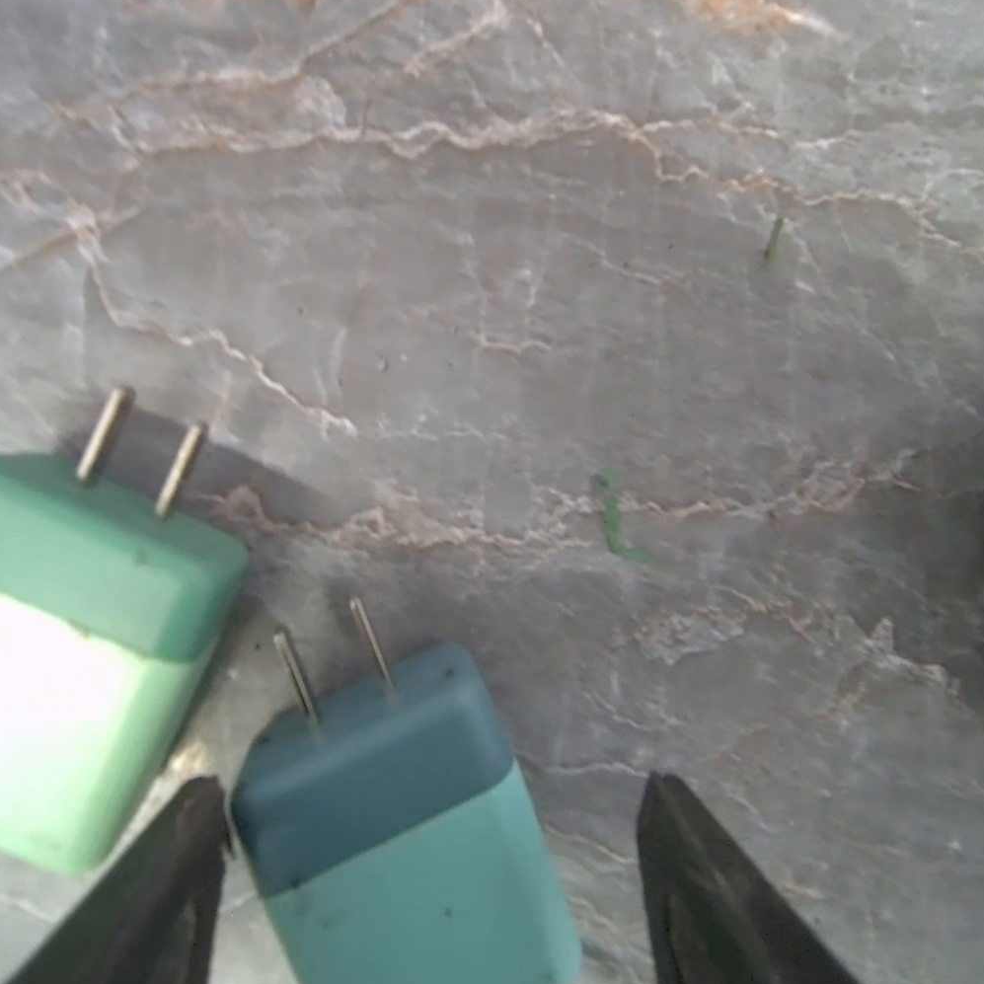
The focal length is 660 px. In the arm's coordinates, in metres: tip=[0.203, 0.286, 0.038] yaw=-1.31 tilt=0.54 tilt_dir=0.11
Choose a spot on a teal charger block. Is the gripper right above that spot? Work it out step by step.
Teal charger block: pixel (400, 852)
Going straight down, the gripper lands at: (430, 822)
Error right in the image: about -0.005 m
Error up in the image: about -0.004 m
Image right, in the arm's axes = (cos(yaw), sin(yaw)) = (cos(-1.31), sin(-1.31)) = (0.258, -0.966)
Image up, in the arm's axes = (-sin(yaw), cos(yaw)) = (0.966, 0.258)
Move = error right * image right + error up * image up = -0.005 * (0.258, -0.966) + (-0.004) * (0.966, 0.258) = (-0.005, 0.004) m
New position = tip + move = (0.203, 0.286) + (-0.005, 0.004) = (0.198, 0.290) m
Length of the move = sqrt((-0.005)^2 + 0.004^2) = 0.006 m
Lined up (within 0.02 m)? 0.006 < 0.02, so yes
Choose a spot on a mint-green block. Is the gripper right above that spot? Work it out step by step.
Mint-green block: pixel (30, 659)
Going straight down, the gripper lands at: (430, 822)
Error right in the image: about -0.056 m
Error up in the image: about 0.022 m
Image right, in the arm's axes = (cos(yaw), sin(yaw)) = (cos(-1.31), sin(-1.31)) = (0.258, -0.966)
Image up, in the arm's axes = (-sin(yaw), cos(yaw)) = (0.966, 0.258)
Move = error right * image right + error up * image up = -0.056 * (0.258, -0.966) + 0.022 * (0.966, 0.258) = (0.007, 0.060) m
New position = tip + move = (0.203, 0.286) + (0.007, 0.060) = (0.210, 0.346) m
Length of the move = sqrt(0.007^2 + 0.060^2) = 0.060 m
Lined up (within 0.02 m)? 0.060 >= 0.02, so no
